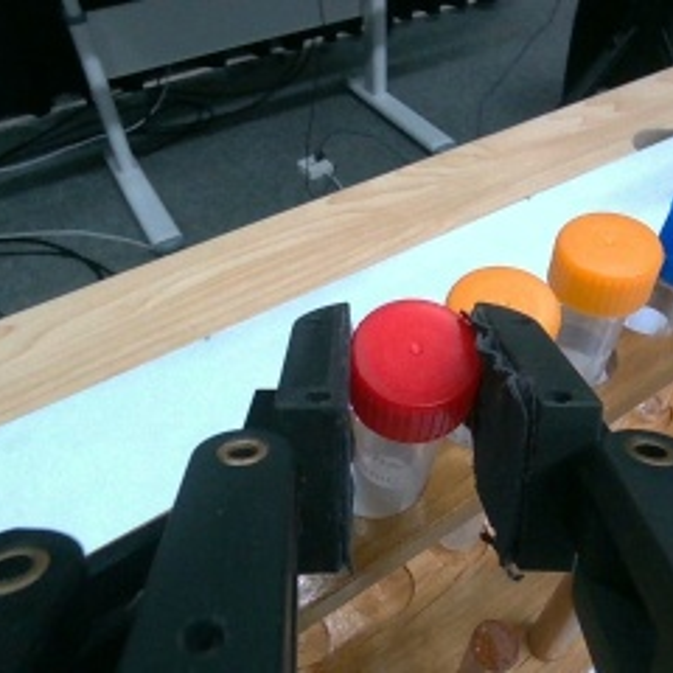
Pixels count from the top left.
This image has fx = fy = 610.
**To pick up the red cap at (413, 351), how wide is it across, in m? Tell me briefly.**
Width-wise, the red cap at (413, 351) comes in at 0.017 metres.

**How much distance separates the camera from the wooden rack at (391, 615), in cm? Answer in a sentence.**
From the viewpoint of this photo, the wooden rack at (391, 615) is 17.8 centimetres away.

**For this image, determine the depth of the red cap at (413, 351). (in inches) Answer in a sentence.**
Relative to the camera, the red cap at (413, 351) sits at a depth of 3.3 inches.

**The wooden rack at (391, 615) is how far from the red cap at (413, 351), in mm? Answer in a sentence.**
The segment joining the red cap at (413, 351) and the wooden rack at (391, 615) has a length of 124 millimetres.

